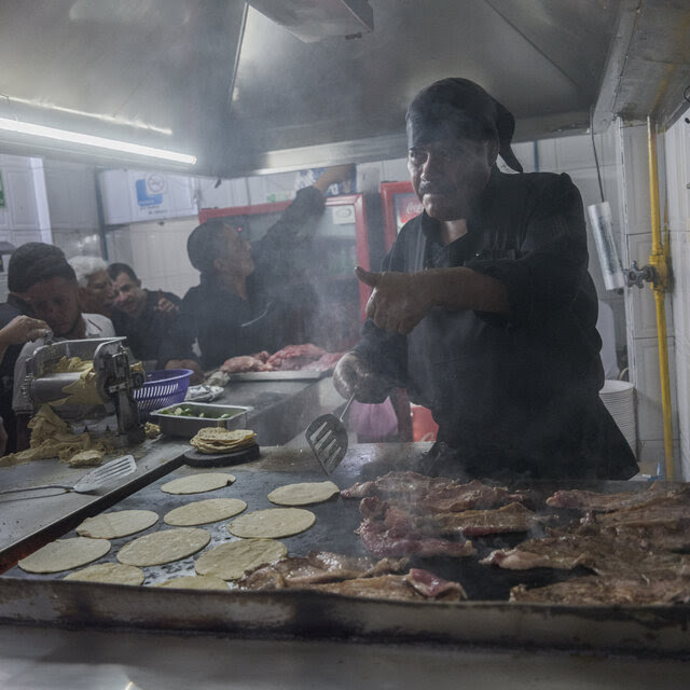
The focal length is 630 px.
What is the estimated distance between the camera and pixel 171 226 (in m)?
7.66

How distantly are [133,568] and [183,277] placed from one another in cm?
644

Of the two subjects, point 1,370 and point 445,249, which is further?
point 1,370

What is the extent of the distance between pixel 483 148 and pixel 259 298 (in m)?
3.58

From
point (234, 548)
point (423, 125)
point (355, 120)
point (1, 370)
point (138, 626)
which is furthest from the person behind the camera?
point (355, 120)

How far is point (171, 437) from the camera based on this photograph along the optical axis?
303 cm

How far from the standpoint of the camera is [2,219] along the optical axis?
638 cm

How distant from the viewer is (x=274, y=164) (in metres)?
4.67

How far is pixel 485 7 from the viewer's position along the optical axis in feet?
11.5

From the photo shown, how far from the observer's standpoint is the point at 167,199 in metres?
7.50

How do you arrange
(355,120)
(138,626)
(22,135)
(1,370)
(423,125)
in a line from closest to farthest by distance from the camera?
(138,626) < (423,125) < (22,135) < (1,370) < (355,120)

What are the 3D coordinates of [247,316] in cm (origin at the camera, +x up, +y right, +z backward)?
(25, -87, -559)

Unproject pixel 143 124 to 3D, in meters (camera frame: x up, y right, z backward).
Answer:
(1.28, -1.17, -3.66)

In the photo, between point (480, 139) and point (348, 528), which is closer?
point (348, 528)

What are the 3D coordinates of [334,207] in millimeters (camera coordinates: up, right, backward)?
(1236, -92, -5660)

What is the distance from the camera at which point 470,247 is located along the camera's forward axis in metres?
2.48

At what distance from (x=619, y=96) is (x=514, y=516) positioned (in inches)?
90.9

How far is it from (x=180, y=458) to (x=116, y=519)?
0.61 metres

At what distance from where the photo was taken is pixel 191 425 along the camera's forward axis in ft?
9.61

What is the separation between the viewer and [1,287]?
5.98 meters

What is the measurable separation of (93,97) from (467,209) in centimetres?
208

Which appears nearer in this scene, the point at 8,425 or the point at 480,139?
the point at 480,139

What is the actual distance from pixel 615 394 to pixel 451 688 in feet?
10.3
